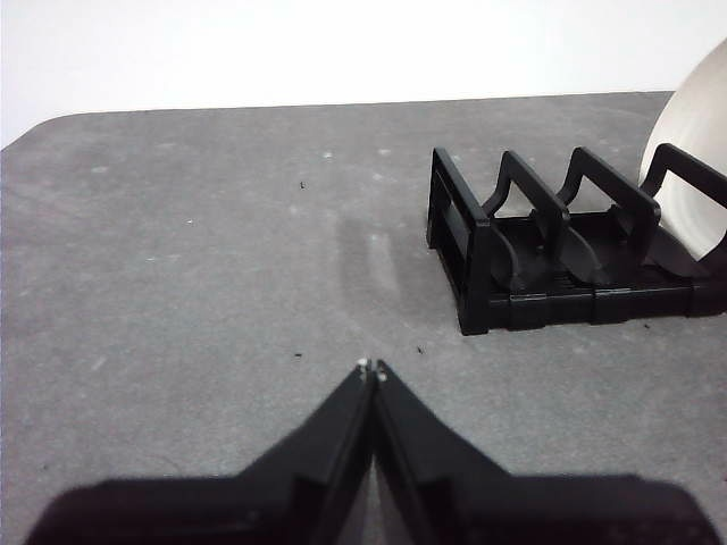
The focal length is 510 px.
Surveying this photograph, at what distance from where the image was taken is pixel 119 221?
17.32 inches

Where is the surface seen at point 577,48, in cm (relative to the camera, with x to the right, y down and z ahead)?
(29.2, -32.0, 73.7)

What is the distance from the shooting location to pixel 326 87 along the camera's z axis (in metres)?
0.733

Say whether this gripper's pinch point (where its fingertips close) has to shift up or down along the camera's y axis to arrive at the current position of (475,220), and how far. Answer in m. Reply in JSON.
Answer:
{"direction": "up", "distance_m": 0.055}

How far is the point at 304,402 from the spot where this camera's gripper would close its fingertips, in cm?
15.0

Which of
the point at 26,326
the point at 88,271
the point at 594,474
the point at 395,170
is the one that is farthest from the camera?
the point at 395,170

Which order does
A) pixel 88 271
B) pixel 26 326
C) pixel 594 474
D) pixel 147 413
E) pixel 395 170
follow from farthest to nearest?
pixel 395 170 > pixel 88 271 > pixel 26 326 > pixel 147 413 > pixel 594 474

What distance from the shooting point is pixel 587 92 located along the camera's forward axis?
77.5 cm

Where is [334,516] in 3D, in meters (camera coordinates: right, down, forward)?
(-0.006, 0.037, 0.079)

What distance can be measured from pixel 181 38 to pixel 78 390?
0.553 meters

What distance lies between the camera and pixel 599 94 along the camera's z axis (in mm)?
759

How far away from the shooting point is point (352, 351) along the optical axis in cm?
30.5

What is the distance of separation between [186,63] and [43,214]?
0.337 metres

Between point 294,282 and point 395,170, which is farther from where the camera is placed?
point 395,170

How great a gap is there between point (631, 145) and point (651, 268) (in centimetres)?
29.3

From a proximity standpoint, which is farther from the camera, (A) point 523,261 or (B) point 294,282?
(B) point 294,282

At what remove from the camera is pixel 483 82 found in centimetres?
75.1

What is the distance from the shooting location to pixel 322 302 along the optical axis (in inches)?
13.58

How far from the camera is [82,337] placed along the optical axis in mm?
316

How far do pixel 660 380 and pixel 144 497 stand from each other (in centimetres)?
29.5

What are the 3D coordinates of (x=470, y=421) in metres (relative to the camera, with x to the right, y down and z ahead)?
(0.050, 0.075, 0.261)

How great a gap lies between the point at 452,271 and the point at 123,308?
0.222 meters

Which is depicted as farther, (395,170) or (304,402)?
(395,170)

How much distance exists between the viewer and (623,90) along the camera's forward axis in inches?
30.66

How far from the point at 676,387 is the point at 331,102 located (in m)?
0.597

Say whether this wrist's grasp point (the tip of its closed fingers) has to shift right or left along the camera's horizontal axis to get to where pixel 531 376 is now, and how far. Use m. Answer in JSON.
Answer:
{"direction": "right", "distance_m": 0.088}

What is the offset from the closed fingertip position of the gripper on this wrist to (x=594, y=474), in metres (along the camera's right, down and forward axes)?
(0.101, 0.064, 0.103)
